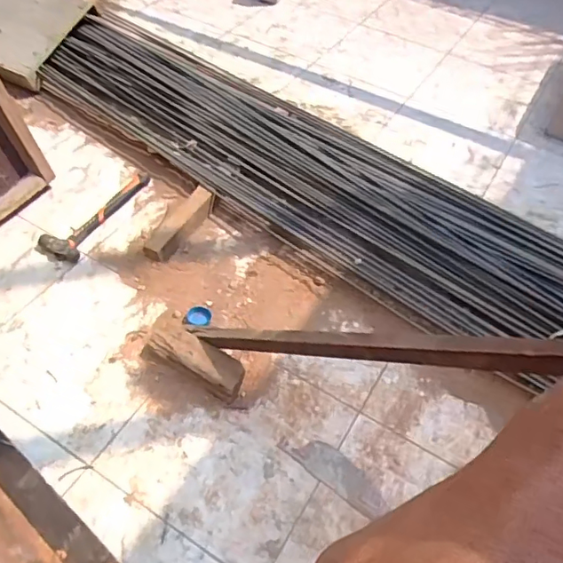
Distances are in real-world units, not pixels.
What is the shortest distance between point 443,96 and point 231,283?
108.8cm

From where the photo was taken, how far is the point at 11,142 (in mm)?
1325

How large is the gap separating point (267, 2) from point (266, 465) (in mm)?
1750

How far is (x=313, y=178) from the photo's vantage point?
4.767 ft

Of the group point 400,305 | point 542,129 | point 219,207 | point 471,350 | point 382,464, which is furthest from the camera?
point 542,129

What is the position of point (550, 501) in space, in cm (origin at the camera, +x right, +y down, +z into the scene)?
(7.5, 6.1, 15.0)

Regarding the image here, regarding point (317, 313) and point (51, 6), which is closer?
point (317, 313)

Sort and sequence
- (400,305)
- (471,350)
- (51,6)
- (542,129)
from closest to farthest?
(471,350), (400,305), (51,6), (542,129)

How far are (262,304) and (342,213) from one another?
0.320m

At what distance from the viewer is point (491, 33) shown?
7.091 feet

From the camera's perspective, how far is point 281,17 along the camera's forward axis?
2011 mm

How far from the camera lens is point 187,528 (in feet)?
3.242

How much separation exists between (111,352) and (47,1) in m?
1.173

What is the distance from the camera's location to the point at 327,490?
1050 mm

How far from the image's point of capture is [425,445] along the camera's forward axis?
112.5cm

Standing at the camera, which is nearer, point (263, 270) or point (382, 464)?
point (382, 464)

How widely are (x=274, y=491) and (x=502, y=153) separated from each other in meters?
1.298

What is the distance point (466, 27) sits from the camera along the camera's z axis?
2.139 m

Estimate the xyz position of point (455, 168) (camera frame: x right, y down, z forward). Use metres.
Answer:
(0.541, -0.351, 1.661)

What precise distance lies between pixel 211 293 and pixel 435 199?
2.145 ft

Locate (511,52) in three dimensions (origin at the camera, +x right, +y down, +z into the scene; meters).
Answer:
(0.898, -0.892, 2.090)

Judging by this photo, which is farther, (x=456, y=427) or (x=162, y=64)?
(x=162, y=64)

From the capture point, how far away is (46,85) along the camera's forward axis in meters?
1.615
